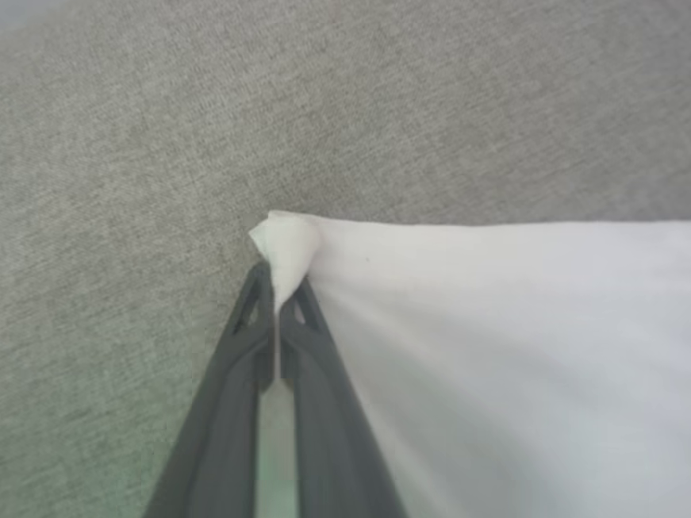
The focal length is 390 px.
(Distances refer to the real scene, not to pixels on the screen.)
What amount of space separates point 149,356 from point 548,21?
138 mm

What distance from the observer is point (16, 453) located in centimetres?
8.5

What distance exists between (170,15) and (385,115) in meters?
0.073

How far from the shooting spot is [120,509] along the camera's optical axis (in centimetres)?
8.4

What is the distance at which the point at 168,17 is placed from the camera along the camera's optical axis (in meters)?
0.109

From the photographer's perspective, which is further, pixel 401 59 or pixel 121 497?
pixel 401 59

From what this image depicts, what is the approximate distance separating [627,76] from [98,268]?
147 millimetres

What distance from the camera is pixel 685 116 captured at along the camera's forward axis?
106 millimetres

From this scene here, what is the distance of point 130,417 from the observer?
0.088 meters

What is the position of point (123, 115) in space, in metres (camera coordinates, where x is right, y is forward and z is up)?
(-0.063, 0.101, 0.041)

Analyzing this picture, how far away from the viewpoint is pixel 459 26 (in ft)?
0.355

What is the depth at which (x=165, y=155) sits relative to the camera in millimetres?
99

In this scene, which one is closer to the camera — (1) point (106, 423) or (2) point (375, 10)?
(1) point (106, 423)

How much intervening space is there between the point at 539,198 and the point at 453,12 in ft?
0.188

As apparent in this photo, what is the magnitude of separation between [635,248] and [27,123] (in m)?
0.167

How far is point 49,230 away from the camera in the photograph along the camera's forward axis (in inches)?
3.71

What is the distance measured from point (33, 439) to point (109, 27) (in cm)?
12.0

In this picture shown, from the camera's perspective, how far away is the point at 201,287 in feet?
0.306

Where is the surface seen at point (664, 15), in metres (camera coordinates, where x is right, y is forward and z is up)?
(0.088, 0.111, 0.067)

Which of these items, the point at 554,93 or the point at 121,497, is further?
the point at 554,93

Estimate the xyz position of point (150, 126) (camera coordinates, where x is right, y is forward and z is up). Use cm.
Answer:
(-5.4, 10.1, 3.7)
